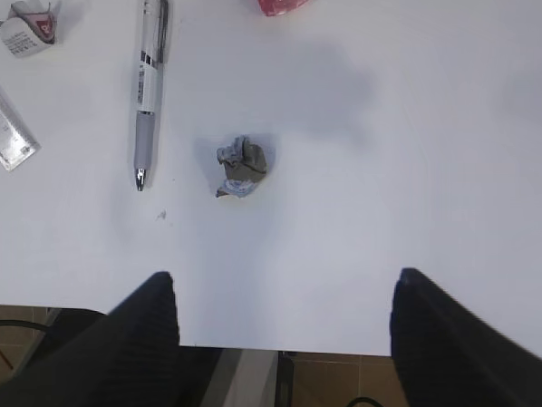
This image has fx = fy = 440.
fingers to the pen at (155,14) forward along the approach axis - 22.6 cm.
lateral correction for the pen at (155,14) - Left.
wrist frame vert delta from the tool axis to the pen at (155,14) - 5.6 cm up.
